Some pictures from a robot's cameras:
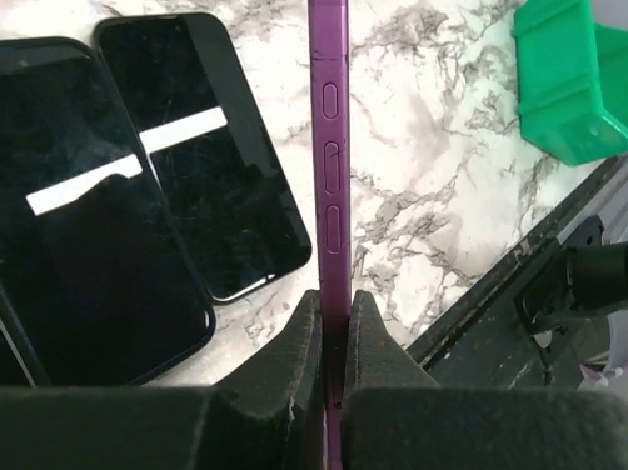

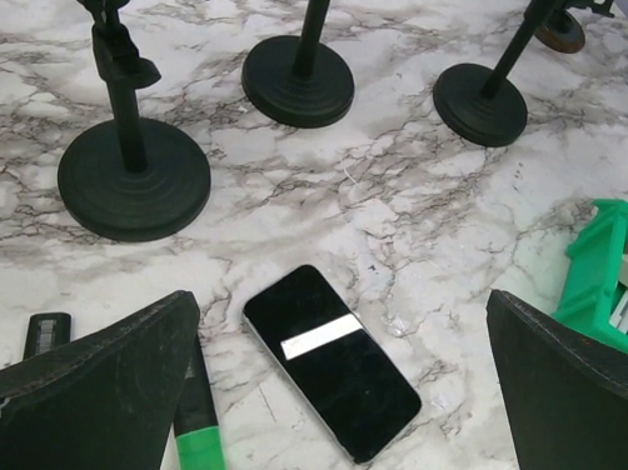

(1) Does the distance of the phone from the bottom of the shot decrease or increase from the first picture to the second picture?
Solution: decrease
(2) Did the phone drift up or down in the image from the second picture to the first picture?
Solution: up
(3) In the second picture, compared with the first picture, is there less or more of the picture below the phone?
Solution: less
